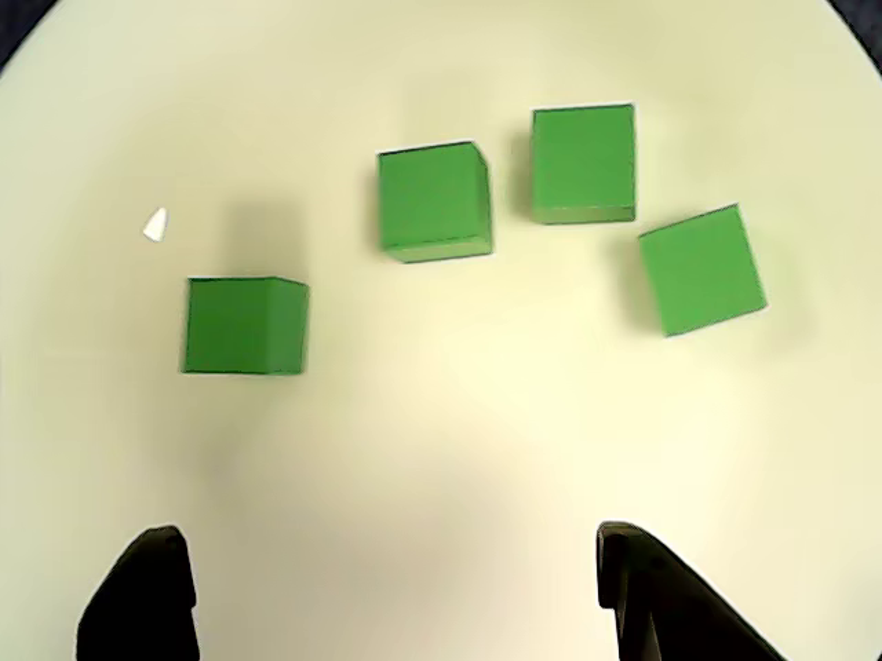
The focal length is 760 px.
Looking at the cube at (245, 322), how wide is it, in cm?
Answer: 2.2 cm
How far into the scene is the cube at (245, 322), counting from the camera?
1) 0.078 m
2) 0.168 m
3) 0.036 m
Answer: 2)
